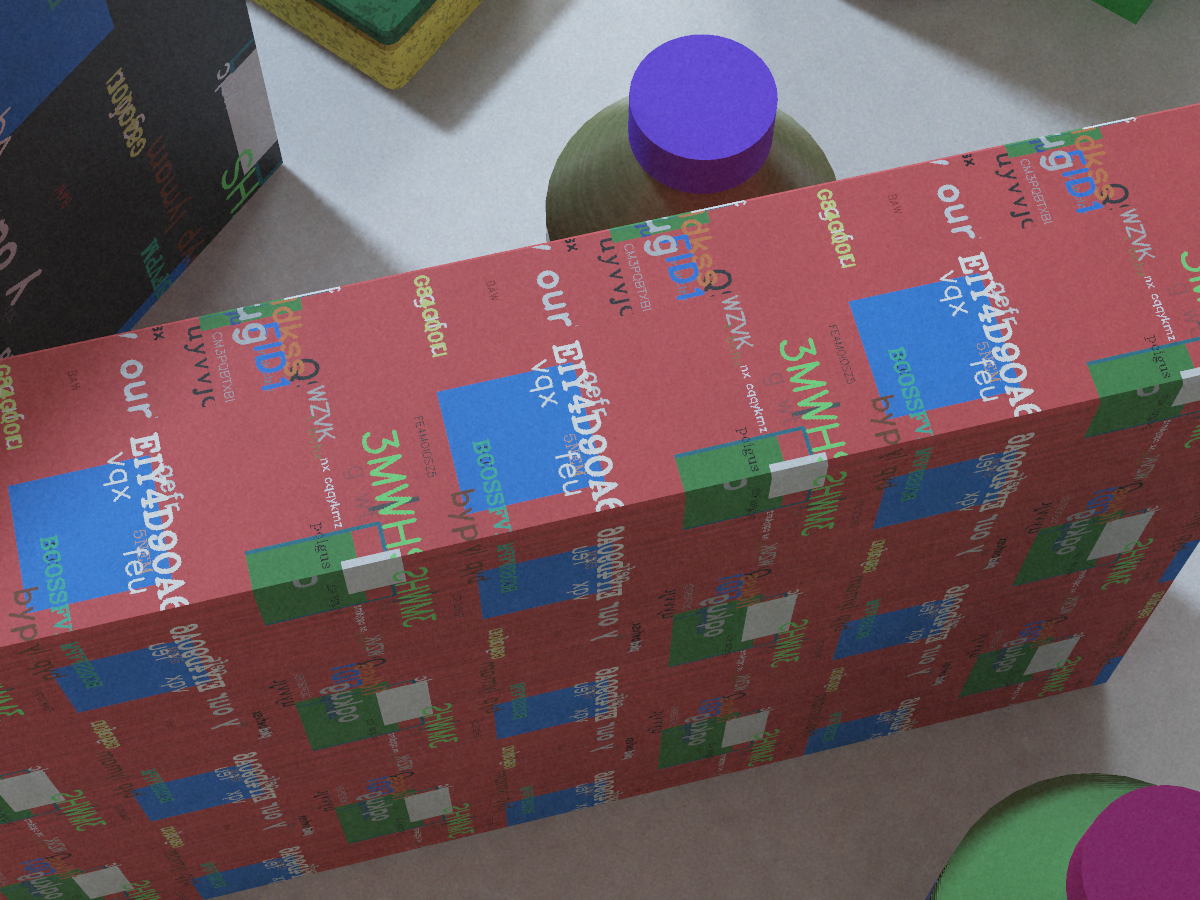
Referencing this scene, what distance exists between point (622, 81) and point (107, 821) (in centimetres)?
26.8

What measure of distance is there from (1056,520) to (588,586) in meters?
0.096

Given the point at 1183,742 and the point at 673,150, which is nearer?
the point at 673,150

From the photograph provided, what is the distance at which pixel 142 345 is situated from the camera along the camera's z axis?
1.277 ft

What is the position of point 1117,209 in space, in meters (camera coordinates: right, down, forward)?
(0.092, -0.043, 0.402)

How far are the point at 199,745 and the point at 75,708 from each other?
39 millimetres

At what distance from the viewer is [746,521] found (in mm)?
396

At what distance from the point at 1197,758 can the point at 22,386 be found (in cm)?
30.6

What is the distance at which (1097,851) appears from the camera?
14.49 inches

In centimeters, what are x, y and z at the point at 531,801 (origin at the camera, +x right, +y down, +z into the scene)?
(-1.6, 8.2, 52.4)

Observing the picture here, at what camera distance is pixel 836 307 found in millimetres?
393

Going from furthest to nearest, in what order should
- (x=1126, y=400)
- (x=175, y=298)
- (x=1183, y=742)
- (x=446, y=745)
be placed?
(x=175, y=298) → (x=1183, y=742) → (x=446, y=745) → (x=1126, y=400)

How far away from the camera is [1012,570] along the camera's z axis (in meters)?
0.457

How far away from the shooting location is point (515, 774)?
50.1cm

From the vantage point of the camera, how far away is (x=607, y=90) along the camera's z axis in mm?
627

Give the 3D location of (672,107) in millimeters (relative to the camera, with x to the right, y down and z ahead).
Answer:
(15, -69, 452)

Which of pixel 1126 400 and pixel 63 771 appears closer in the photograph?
pixel 1126 400

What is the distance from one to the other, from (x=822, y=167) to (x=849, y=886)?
0.171m

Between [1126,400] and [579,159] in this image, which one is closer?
[1126,400]

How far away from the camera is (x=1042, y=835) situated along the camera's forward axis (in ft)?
1.315

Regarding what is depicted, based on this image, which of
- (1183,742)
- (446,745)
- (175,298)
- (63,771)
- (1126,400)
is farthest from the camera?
(175,298)

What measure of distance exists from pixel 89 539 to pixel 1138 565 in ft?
0.732

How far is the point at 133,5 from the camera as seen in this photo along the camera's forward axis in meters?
0.505
